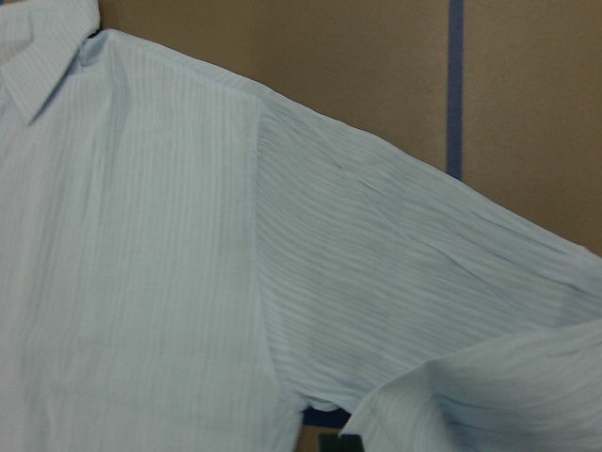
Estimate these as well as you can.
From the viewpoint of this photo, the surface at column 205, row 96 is 33.3 cm away.
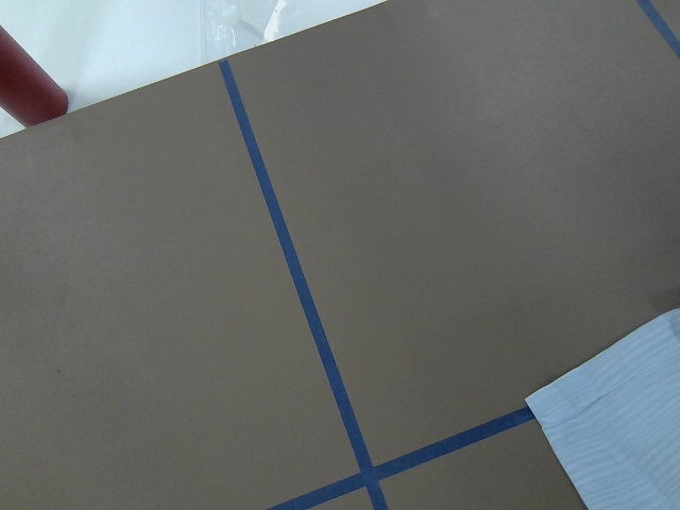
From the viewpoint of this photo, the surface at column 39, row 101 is 55.8 cm away.
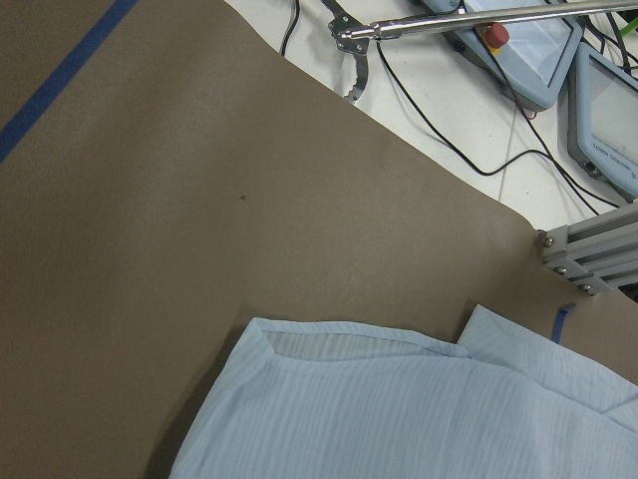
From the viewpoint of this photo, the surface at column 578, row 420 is 36.0 cm away.
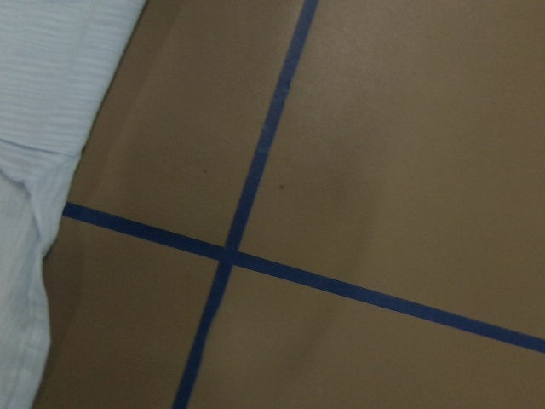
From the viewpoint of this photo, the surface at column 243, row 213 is 27.5 cm away.
